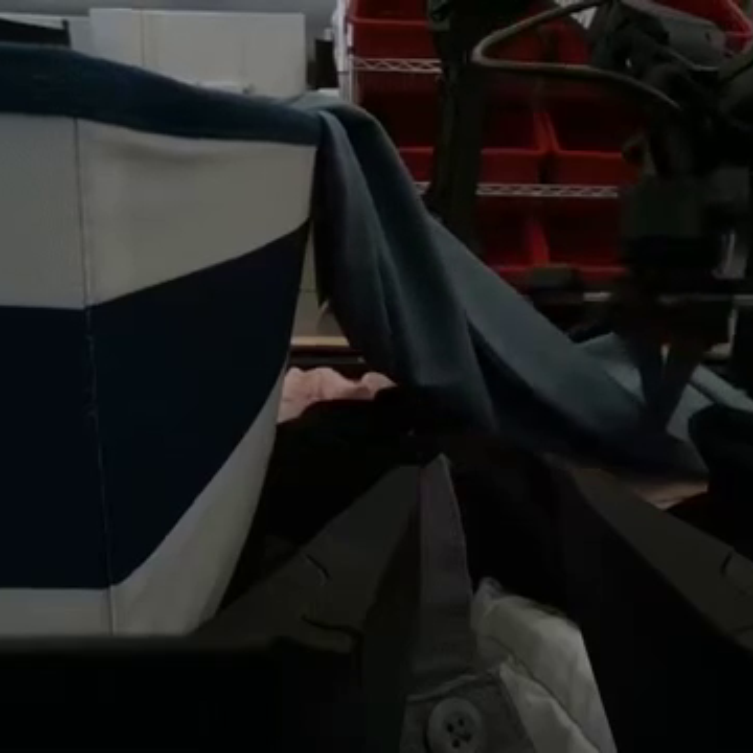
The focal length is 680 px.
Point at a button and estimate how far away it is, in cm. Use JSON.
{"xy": [454, 720], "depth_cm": 18.2}
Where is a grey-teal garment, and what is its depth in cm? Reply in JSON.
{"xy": [440, 325], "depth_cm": 27.3}
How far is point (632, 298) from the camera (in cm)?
40.4
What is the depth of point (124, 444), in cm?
14.3
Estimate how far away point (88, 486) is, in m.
0.138
